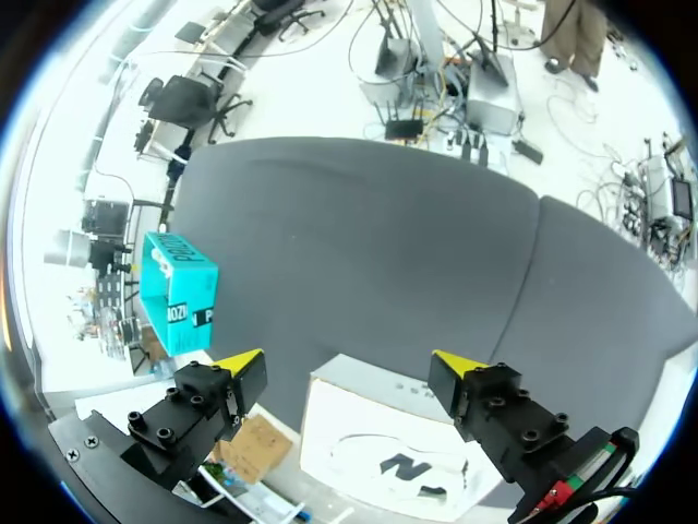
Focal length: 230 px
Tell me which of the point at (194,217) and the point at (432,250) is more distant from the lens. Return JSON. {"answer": "point at (194,217)"}
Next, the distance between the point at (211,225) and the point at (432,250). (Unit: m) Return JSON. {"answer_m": 0.639}
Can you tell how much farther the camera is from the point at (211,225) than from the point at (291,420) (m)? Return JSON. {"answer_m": 0.142}
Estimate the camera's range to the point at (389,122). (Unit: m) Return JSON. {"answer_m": 1.027}
